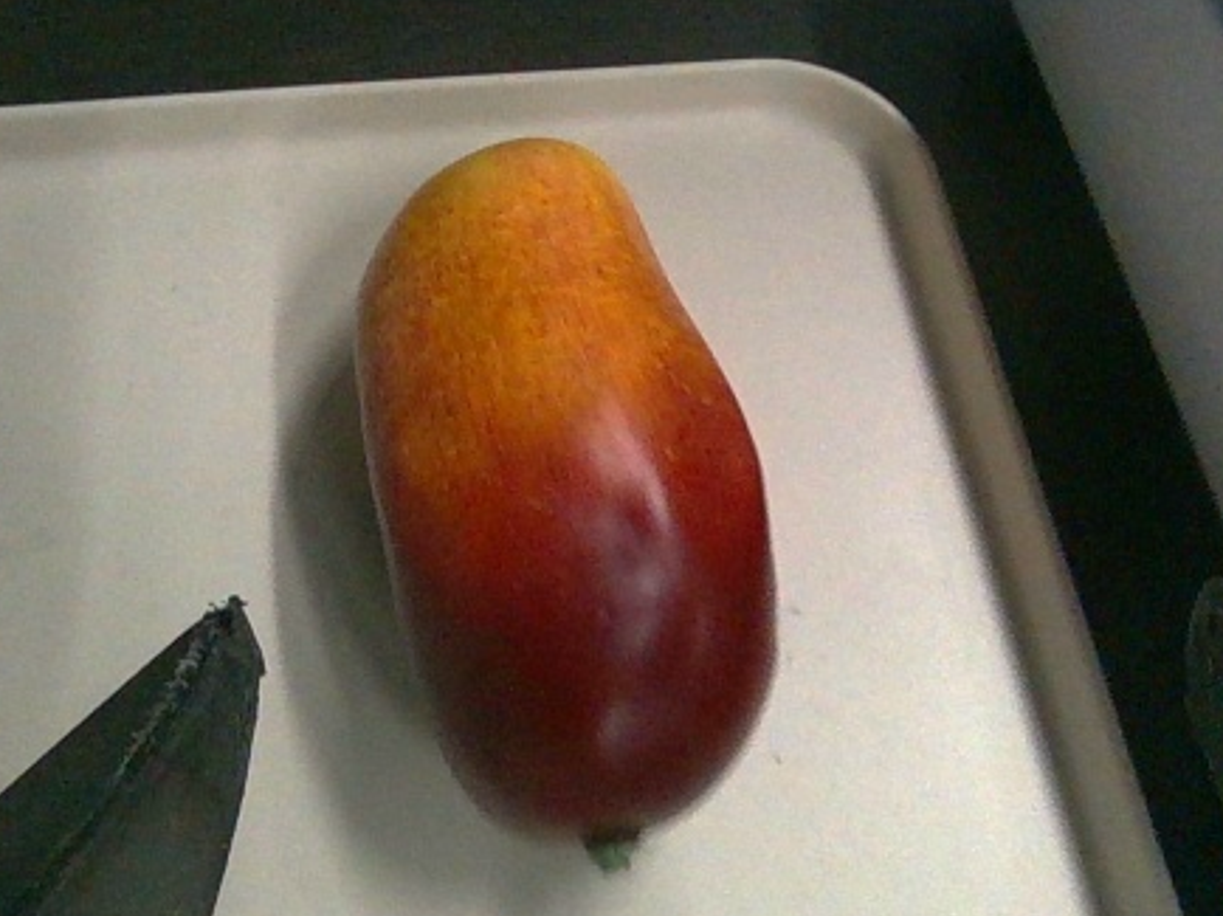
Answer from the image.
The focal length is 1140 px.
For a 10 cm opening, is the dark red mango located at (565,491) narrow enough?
Yes

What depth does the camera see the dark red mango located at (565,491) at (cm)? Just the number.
15.4

